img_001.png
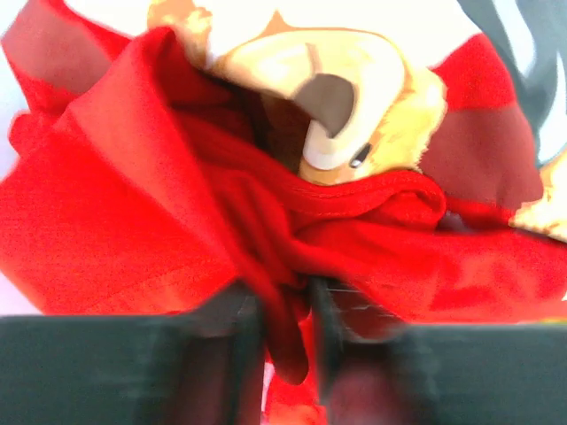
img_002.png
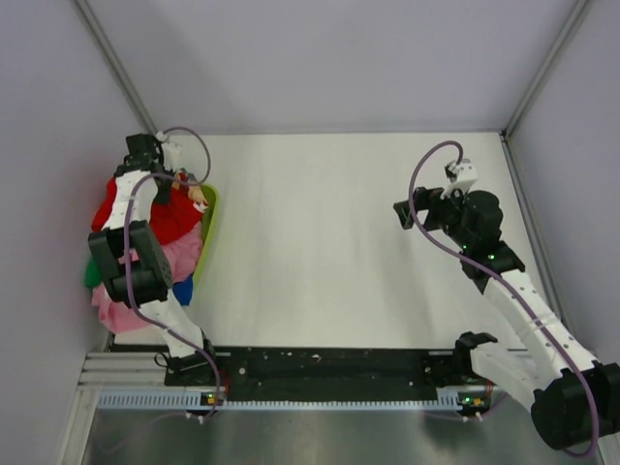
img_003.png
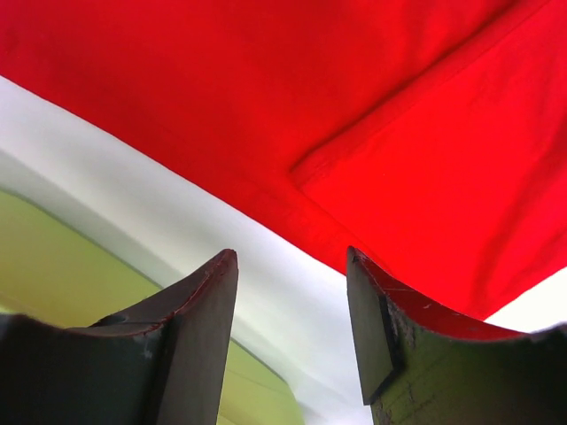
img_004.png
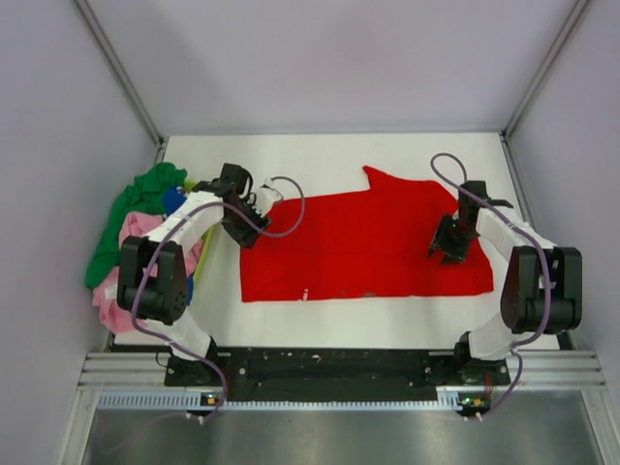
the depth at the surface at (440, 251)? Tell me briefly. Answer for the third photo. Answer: Estimated at 20.8 cm.
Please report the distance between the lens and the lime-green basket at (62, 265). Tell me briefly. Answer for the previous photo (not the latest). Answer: Depth: 18.0 cm.
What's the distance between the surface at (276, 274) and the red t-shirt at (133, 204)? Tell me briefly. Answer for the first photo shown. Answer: Close to 6.1 cm.
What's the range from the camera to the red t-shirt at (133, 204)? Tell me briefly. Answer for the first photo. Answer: The red t-shirt at (133, 204) sits about 12.5 cm away.
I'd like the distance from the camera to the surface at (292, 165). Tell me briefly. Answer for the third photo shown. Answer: It's about 18.4 cm away.
